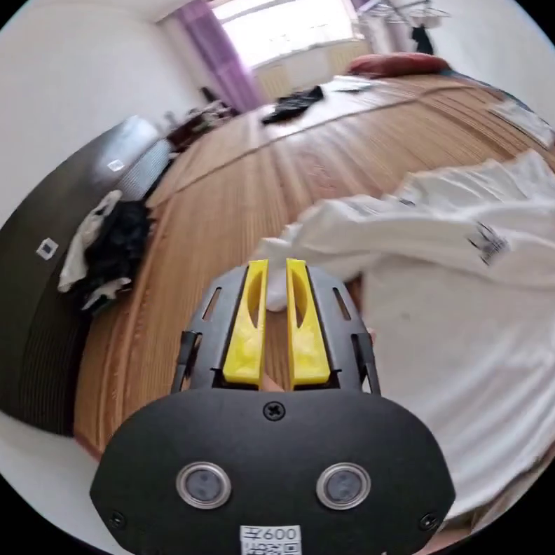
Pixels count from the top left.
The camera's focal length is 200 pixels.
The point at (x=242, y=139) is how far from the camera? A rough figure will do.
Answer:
I'd estimate 89 cm.
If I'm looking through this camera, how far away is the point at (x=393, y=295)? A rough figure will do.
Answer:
29 cm or so.
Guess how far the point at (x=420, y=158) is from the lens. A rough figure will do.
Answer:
About 38 cm from the camera.
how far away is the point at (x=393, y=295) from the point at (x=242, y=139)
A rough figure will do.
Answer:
~104 cm
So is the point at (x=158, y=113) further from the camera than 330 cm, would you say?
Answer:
Nope.
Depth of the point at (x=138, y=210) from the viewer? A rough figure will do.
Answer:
Depth: 65 cm.
